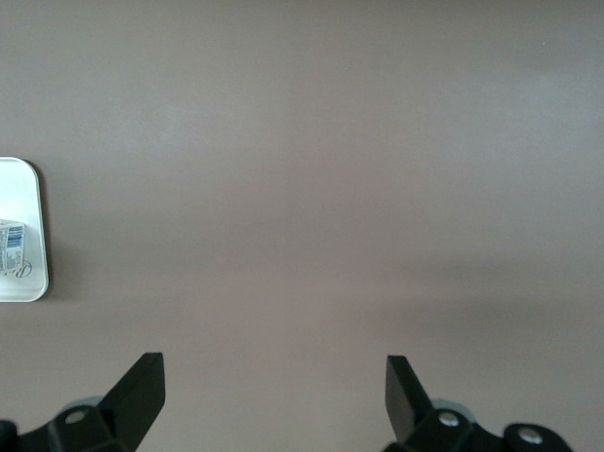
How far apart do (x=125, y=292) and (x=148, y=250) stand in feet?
0.257

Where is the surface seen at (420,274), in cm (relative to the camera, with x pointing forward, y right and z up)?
(56.6, 17.8, -7.3)

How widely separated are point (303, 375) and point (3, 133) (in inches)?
22.93

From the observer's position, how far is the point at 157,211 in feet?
1.859

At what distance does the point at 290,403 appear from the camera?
599 millimetres

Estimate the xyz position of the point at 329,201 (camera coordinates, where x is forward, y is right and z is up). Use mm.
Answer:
(556, 40, 37)

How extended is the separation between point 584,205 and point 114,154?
69.5 centimetres

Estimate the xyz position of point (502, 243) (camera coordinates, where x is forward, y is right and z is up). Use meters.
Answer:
(0.556, 0.297, -0.025)

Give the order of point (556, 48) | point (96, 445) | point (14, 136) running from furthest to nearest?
point (14, 136) > point (556, 48) > point (96, 445)

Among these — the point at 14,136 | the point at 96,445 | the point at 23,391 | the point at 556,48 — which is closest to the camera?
the point at 96,445

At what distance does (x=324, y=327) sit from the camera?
1.907 feet

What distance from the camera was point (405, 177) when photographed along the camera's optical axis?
0.548 meters

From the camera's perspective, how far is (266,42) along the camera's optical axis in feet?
1.739

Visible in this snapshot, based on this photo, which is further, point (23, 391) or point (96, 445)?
point (23, 391)

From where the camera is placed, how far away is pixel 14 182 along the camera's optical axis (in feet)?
1.836

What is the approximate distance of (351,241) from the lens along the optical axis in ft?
1.846

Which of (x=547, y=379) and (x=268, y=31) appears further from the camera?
(x=547, y=379)

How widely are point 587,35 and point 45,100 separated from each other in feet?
2.542

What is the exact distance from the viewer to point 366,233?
1.839 ft

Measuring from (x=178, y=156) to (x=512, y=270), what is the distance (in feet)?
1.725

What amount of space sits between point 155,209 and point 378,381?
433 mm

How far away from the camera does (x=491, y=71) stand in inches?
20.68

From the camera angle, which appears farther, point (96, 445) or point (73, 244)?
point (73, 244)
